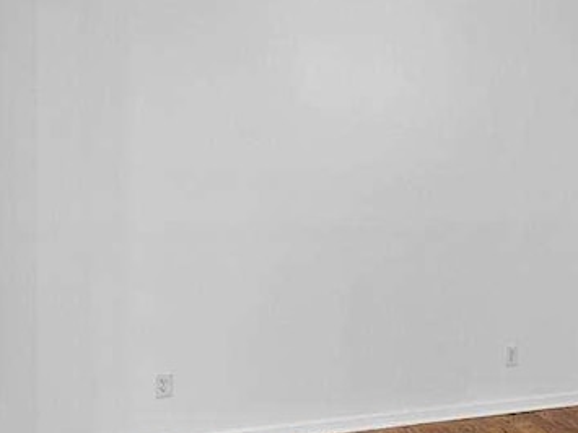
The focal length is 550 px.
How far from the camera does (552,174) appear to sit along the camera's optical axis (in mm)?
3357

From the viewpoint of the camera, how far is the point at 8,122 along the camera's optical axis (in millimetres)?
2955

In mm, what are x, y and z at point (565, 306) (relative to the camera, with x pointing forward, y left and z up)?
(3360, -1801, -590)

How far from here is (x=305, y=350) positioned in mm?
3134

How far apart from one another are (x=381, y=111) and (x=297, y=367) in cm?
155

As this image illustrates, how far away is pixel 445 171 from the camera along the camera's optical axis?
3264 millimetres

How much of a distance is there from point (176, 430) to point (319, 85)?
6.70ft

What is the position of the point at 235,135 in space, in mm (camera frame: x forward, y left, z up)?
(3102, 280, 440)

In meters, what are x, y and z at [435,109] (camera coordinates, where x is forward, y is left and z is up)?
(3.26, -0.89, 0.65)

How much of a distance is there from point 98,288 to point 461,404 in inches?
85.7

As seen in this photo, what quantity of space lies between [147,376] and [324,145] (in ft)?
5.15

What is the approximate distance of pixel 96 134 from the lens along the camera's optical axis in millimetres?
3023

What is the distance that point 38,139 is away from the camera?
2.99m

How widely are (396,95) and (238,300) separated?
1.49 m

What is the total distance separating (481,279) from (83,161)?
2333 mm

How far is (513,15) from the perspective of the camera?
131 inches

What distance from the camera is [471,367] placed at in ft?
10.7

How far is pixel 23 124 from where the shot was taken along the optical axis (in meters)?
2.98
